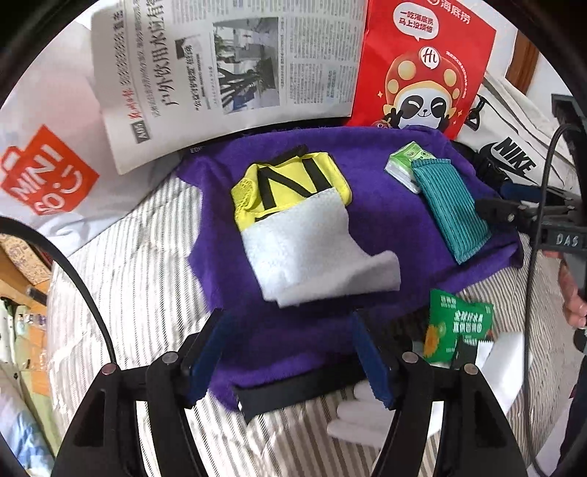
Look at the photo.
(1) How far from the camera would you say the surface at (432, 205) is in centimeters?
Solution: approximately 19.5 cm
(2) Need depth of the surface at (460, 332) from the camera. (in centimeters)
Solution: approximately 13.7 cm
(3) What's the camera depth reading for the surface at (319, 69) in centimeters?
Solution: approximately 17.6 cm
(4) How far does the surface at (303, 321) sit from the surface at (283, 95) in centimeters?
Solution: approximately 21.7 cm
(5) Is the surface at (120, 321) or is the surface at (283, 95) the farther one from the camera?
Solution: the surface at (283, 95)
